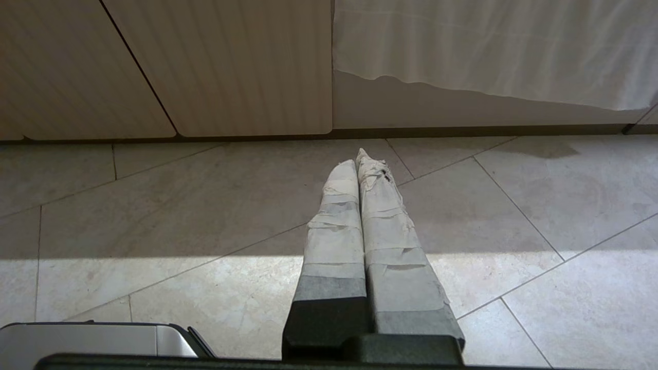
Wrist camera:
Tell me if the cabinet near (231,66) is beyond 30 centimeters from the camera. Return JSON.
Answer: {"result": true}
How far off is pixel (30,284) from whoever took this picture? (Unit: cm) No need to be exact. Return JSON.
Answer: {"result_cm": 74}
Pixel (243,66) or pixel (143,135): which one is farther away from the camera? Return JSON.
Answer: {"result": "pixel (143,135)"}
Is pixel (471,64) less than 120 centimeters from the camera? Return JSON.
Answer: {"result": true}
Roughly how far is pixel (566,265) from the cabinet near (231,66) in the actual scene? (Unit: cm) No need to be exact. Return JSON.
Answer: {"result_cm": 88}
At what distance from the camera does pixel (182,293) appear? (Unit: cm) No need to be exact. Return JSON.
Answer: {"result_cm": 72}
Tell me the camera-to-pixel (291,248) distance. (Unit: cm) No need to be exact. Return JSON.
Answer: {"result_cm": 78}
